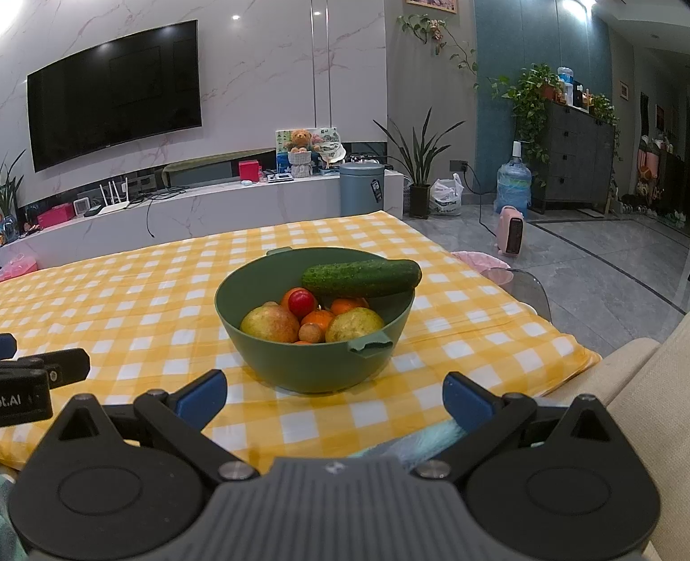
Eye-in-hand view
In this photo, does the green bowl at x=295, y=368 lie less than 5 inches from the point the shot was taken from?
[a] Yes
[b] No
[b]
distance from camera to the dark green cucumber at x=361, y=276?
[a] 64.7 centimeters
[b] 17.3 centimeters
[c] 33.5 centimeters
[c]
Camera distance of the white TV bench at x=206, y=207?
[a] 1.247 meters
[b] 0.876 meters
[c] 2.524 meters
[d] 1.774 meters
[d]
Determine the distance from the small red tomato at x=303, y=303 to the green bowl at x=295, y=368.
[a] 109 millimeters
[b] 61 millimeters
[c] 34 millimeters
[a]
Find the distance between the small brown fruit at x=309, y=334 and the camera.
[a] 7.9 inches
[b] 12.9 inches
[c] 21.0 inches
[b]
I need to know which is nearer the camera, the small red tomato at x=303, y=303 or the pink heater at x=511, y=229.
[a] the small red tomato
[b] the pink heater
[a]
